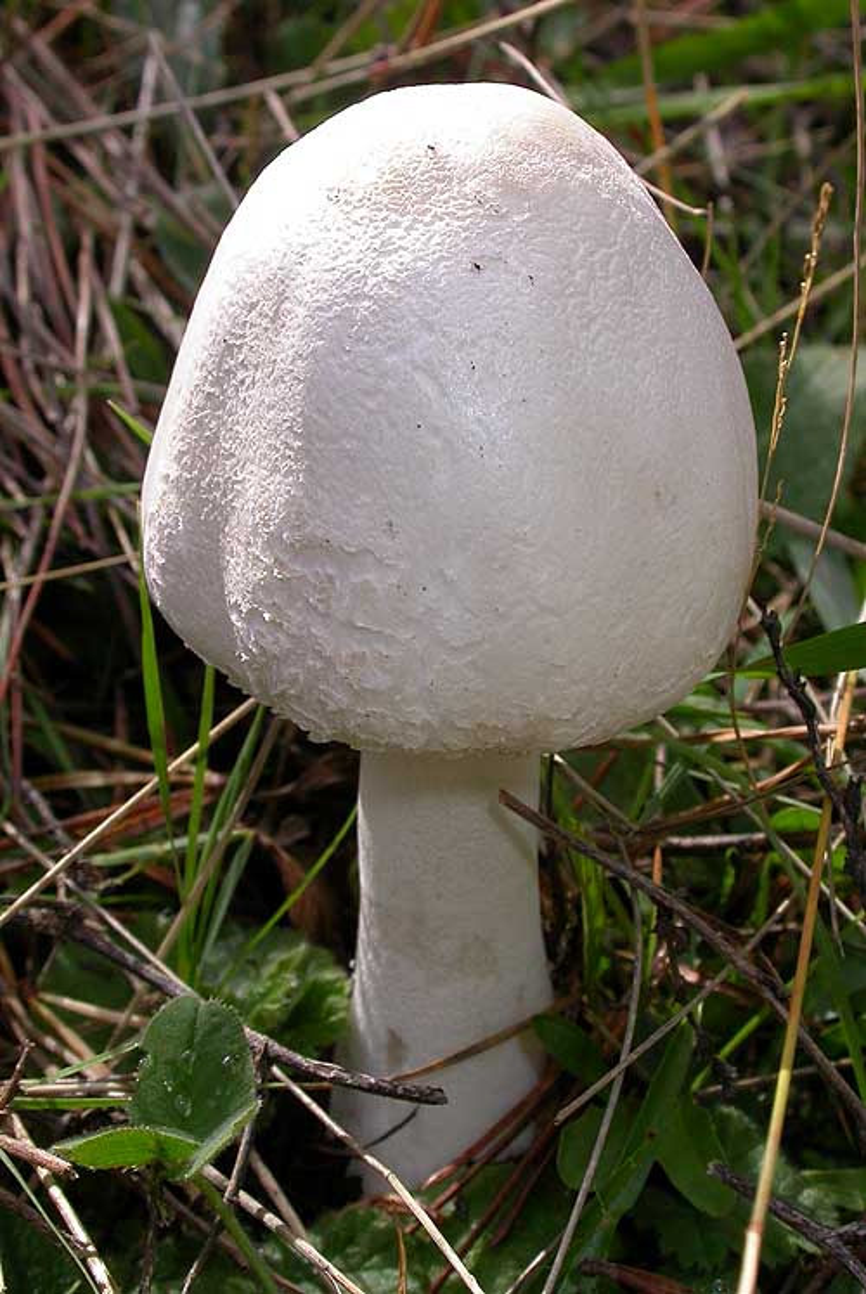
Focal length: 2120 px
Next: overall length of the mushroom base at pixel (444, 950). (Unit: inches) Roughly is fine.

roughly 2 inches

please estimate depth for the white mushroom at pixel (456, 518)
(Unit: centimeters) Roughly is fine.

roughly 22 centimeters

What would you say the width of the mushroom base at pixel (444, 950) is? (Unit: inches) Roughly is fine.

roughly 1 inch

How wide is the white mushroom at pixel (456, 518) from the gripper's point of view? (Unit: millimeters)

roughly 66 millimeters

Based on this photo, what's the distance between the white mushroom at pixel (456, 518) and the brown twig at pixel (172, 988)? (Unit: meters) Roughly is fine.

roughly 0.08 meters

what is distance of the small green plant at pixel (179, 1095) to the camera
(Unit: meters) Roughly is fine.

roughly 0.25 meters

